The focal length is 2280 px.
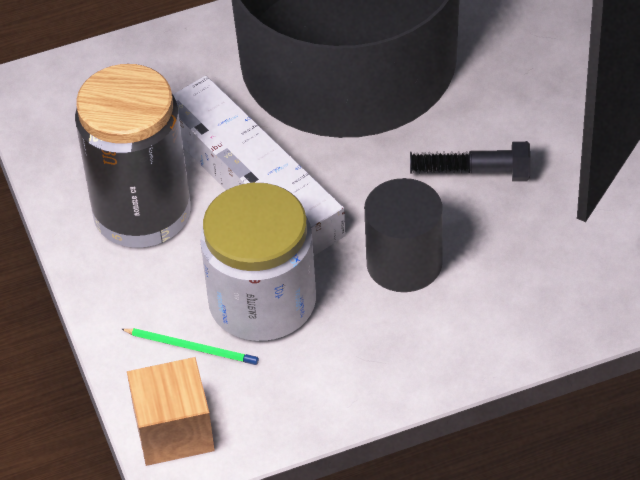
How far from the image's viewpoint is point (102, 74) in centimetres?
183.8

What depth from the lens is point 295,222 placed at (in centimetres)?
178.6

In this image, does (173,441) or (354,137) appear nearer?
(173,441)

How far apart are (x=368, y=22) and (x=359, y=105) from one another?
14.1cm

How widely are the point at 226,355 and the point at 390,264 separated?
0.498 ft

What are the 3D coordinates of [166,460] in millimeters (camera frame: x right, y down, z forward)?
(-120, 172, 1773)

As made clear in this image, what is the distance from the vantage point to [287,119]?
1.985 metres

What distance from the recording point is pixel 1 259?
2.858 metres

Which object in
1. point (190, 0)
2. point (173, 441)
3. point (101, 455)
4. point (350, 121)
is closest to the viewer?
point (173, 441)

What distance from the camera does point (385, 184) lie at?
1.852 meters

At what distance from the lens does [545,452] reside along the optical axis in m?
2.643

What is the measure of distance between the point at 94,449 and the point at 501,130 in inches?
34.66

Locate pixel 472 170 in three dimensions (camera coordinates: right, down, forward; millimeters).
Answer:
(129, -59, 1930)

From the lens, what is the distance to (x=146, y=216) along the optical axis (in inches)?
73.81

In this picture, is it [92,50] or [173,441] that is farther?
[92,50]

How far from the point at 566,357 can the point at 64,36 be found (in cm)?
143.7

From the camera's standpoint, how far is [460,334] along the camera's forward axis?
1.841 meters
